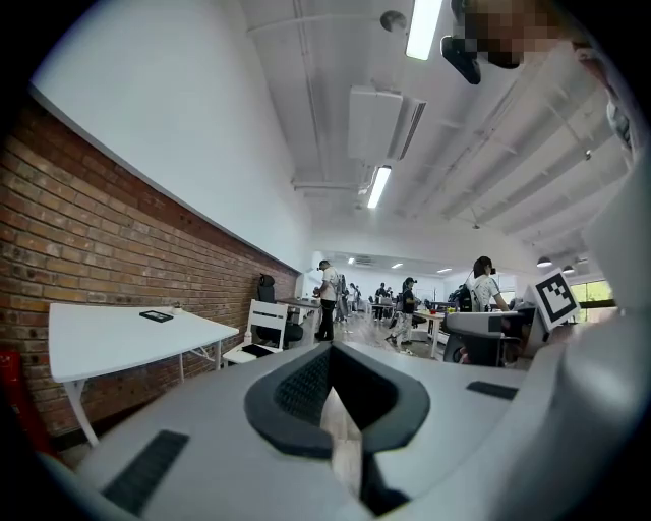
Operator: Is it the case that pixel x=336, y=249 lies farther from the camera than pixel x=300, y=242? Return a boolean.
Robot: True
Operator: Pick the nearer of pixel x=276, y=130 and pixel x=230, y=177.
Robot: Pixel x=230, y=177.
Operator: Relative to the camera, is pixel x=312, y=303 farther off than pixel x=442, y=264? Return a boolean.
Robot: False
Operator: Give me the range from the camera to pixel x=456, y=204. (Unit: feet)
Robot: 10.0 ft.
